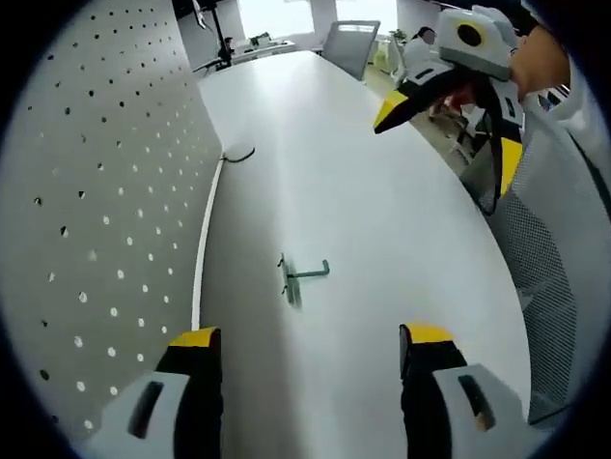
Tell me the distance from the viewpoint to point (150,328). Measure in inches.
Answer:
4.1 in
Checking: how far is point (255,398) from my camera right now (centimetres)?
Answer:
12.6 cm
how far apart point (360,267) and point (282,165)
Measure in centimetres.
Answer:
18.1 cm
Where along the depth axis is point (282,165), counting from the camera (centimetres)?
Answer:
28.2 cm
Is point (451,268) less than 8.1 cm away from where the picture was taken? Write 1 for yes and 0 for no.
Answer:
0
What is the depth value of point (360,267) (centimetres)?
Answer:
18.5 cm
